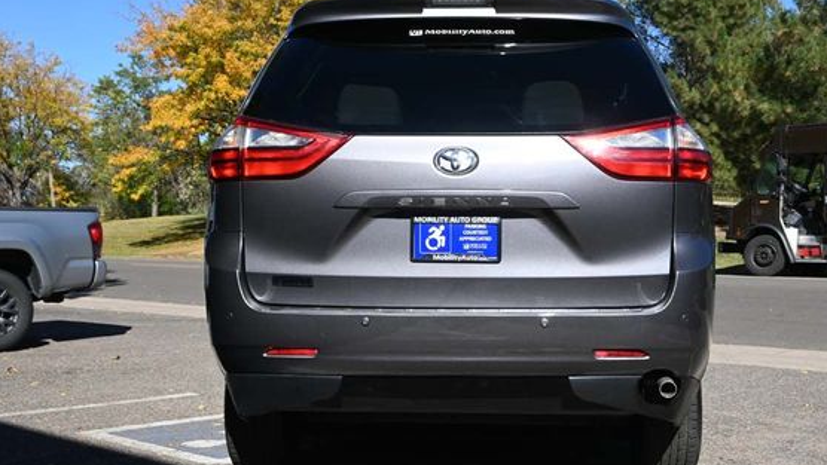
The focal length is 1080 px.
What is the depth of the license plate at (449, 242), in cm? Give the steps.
Edge pixels: (410, 239), (501, 239)
Physical size: about 30.8 cm
Size in pixels = 501 - 410 = 91 px
Distance = focal length * physical size / size in pixels = 1080 * 30.8 / 91 = 365.5 cm
